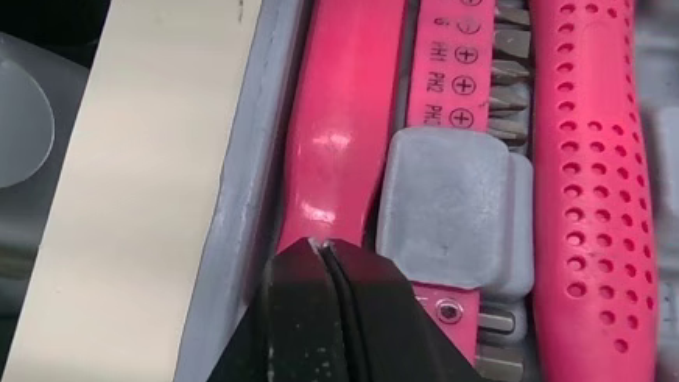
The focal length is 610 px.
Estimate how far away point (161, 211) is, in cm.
13.5
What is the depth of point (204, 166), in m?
0.14
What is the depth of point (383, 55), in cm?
12.3
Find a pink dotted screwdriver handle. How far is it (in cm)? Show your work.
Position in the image: (594, 236)
Edges: (536, 189), (648, 186)
Apparent size = sqrt((648 - 536)^2 + (189 - 186)^2) = 112 px
Real size ≈ 2.0 cm
Depth = focal length * real size / apparent size = 610 * 2.0 / 112 = 10.9 cm
